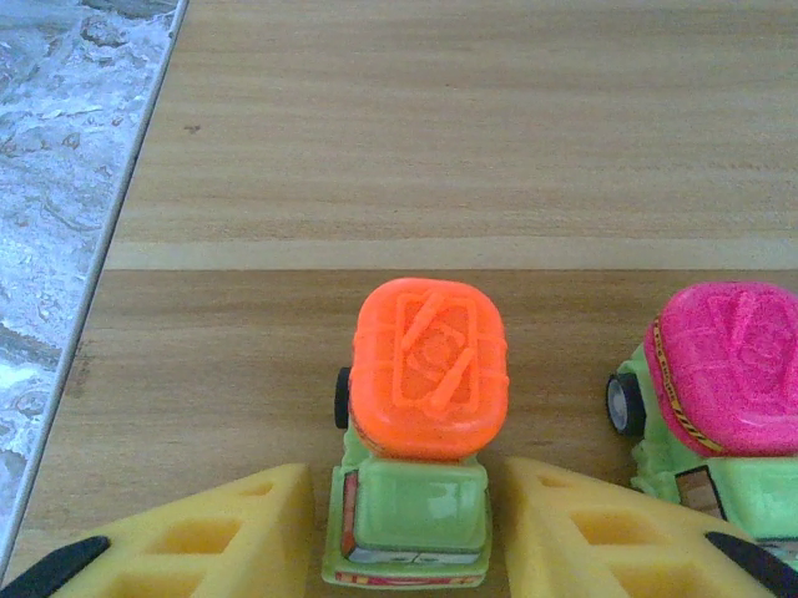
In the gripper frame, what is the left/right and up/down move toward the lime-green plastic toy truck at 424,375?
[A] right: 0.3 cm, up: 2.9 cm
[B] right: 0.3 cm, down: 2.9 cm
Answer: [A]
